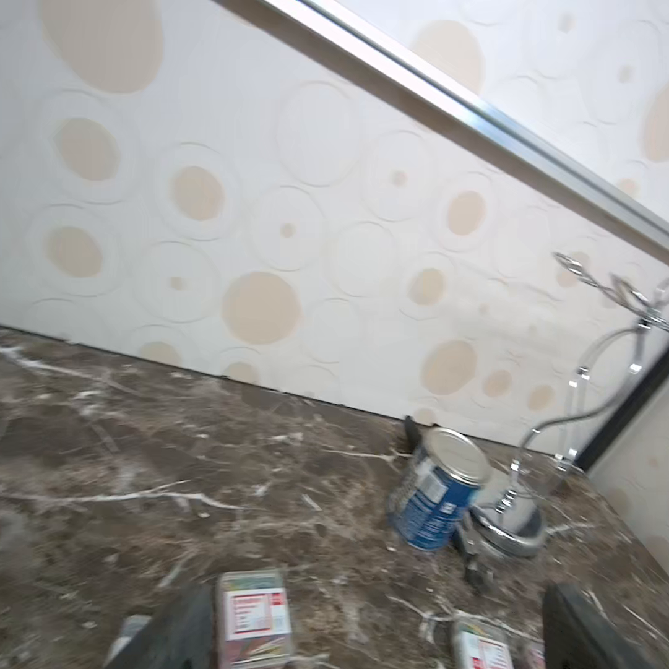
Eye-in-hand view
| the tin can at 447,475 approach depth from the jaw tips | 289 mm. |
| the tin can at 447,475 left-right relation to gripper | Right. |
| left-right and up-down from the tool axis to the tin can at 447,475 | Right by 79 mm, down by 208 mm. |
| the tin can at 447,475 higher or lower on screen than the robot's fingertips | Higher. |
